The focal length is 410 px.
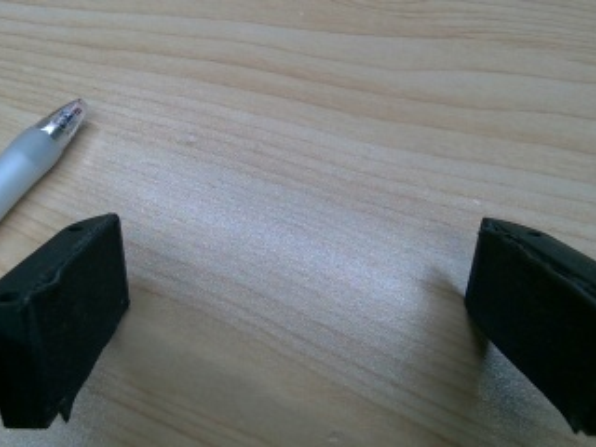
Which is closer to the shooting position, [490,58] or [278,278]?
[278,278]

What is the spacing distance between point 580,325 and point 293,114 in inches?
3.55

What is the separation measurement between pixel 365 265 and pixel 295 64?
0.241ft

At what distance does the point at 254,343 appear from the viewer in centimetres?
9.4

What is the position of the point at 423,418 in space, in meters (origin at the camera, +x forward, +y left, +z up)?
(0.091, -0.027, -0.042)

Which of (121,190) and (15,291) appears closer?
(15,291)

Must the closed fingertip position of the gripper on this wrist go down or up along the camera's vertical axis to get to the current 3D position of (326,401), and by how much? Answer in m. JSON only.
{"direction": "down", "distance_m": 0.033}

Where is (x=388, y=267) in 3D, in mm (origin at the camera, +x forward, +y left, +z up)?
(106, -23, -11)

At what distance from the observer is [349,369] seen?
9.4cm

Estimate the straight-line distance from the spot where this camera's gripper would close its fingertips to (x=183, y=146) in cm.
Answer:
4.4

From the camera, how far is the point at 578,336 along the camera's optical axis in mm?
65

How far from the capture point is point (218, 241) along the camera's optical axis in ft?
0.345

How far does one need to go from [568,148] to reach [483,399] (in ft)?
0.267

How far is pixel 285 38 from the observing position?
14.2 cm

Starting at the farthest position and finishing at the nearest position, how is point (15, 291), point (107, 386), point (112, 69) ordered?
point (112, 69) → point (107, 386) → point (15, 291)

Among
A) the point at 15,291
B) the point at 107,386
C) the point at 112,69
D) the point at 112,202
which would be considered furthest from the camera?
the point at 112,69

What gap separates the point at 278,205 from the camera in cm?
11.1

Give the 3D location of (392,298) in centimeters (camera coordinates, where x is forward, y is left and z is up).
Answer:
(10.2, -2.3, -1.9)

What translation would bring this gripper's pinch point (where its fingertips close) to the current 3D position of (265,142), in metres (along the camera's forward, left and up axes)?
(0.008, 0.009, 0.031)

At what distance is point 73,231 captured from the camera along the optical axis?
0.247 ft

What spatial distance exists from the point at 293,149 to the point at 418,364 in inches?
2.60

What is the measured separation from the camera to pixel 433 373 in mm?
95

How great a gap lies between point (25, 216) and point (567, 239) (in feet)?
0.479

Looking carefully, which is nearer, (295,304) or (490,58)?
(295,304)

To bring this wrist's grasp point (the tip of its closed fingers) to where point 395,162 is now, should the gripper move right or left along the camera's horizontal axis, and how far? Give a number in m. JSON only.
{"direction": "right", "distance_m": 0.030}

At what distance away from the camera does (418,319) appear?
0.101m
